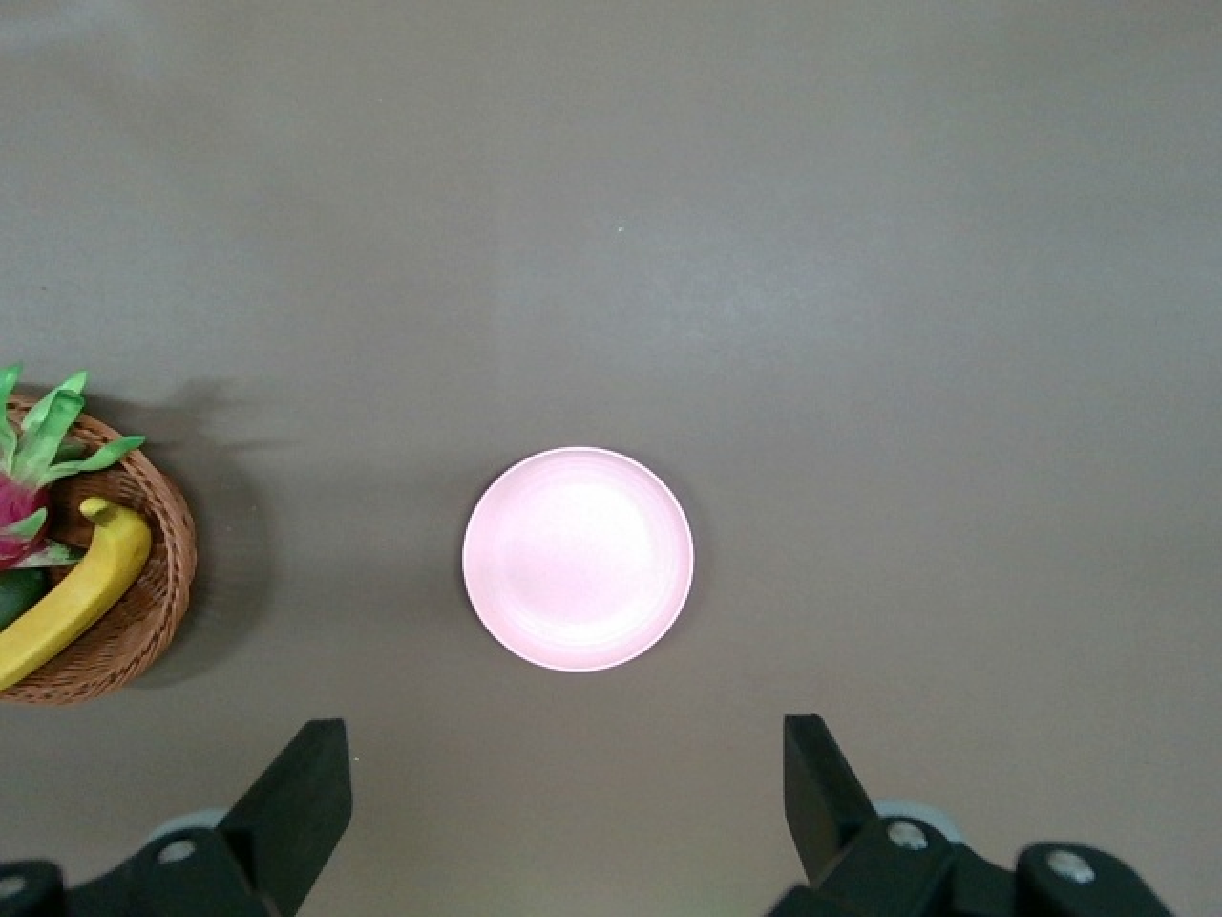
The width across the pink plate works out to 19.7 centimetres.
